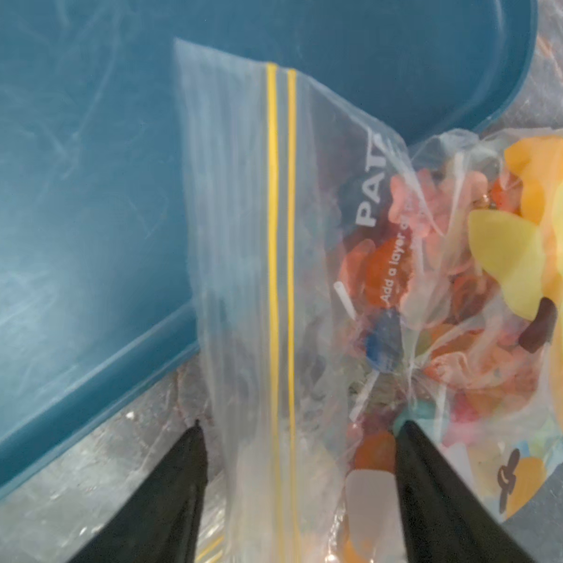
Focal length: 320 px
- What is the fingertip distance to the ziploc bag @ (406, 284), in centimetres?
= 5.8
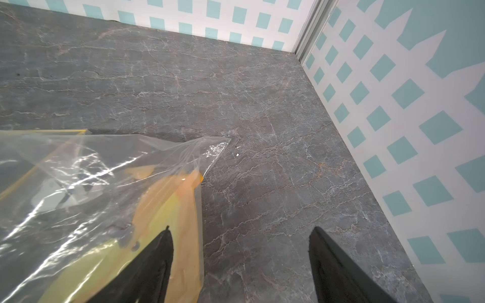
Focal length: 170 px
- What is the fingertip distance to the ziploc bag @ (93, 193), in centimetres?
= 15.8
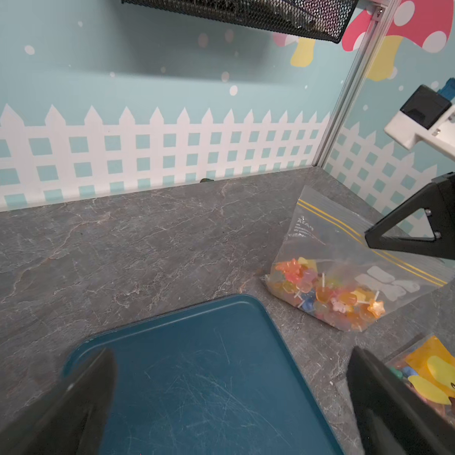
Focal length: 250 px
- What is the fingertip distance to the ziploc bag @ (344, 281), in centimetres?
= 28.6
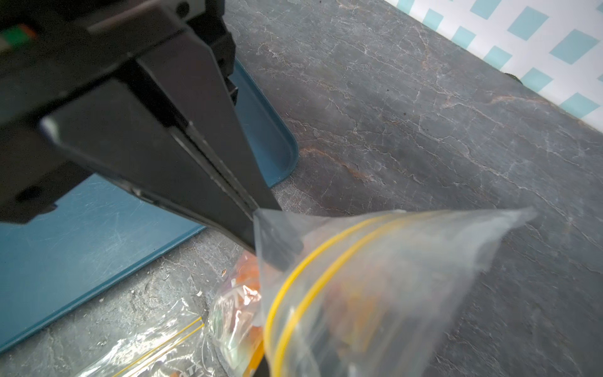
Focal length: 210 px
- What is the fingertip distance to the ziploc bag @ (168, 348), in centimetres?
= 14.8
